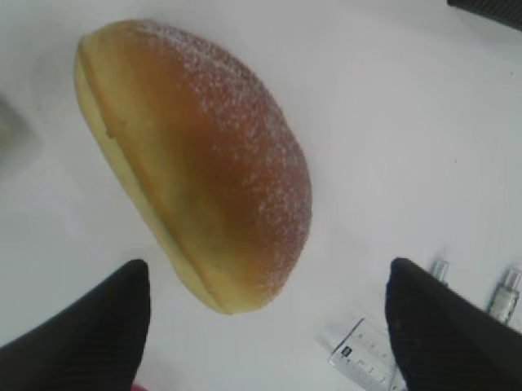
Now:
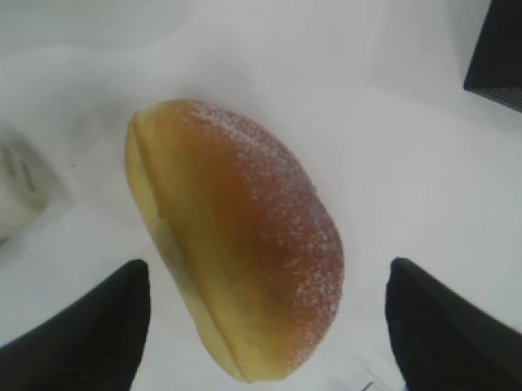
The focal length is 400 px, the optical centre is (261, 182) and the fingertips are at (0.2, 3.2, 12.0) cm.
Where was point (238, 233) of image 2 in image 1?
[190, 149]
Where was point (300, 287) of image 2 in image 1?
[262, 205]
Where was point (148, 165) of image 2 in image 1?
[94, 84]
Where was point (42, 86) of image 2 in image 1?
out of view
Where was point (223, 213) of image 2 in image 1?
[172, 127]
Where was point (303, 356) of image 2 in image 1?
[275, 280]
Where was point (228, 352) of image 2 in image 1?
[198, 277]
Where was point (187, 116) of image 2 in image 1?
[132, 31]
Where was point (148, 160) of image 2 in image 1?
[93, 79]
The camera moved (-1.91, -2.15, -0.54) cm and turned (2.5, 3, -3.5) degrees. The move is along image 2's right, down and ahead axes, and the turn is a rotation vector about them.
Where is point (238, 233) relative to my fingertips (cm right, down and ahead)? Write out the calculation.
Match in image 1: (190, 149)
Lens distortion: small
With the camera's turn undone = (190, 149) rotated by (-2.5, -3, 3.5) degrees = (170, 161)
Shift in y = 161 − 233 = -72 px
Pixels from centre = 161 − 182 = -21 px
Depth = (focal length × move down − pixels from centre × move ahead) ÷ shift = (400 × (-2.15) − (-21) × (-0.54)) ÷ (-72) = (-860 − 11.34) ÷ (-72) = -871.34 ÷ (-72) = 12.1 cm
Right of the camera = (x − centre x) × depth ÷ focal length = (238 − 261) × 12.1 ÷ 400 = -0.7 cm
Down from the camera = (y − centre y) × depth ÷ focal length = (233 − 182) × 12.1 ÷ 400 = 1.5 cm
Offset = (right, down, depth) − fingertips = (-0.7, 1.5, 12.1) − (0.2, 3.2, 12.0) = (-0.9, -1.7, 0.1) cm
Would the fingertips close on that exact spot? maybe
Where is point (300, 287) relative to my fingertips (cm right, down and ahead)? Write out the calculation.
Match in image 1: (262, 205)
Lens distortion: small
With the camera's turn undone = (262, 205) rotated by (-2.5, -3, 3.5) degrees = (239, 222)
Shift in y = 222 − 287 = -65 px
Pixels from centre = 222 − 182 = 40 px
Depth = (focal length × move down − pixels from centre × move ahead) ÷ shift = (400 × (-2.15) − 40 × (-0.54)) ÷ (-65) = (-860 − (-21.6)) ÷ (-65) = -838.4 ÷ (-65) = 12.9 cm
Right of the camera = (x − centre x) × depth ÷ focal length = (300 − 261) × 12.9 ÷ 400 = 1.3 cm
Down from the camera = (y − centre y) × depth ÷ focal length = (287 − 182) × 12.9 ÷ 400 = 3.4 cm
Offset = (right, down, depth) − fingertips = (1.3, 3.4, 12.9) − (0.2, 3.2, 12.0) = (1.1, 0.2, 0.9) cm
Would the fingertips close on that exact spot? maybe
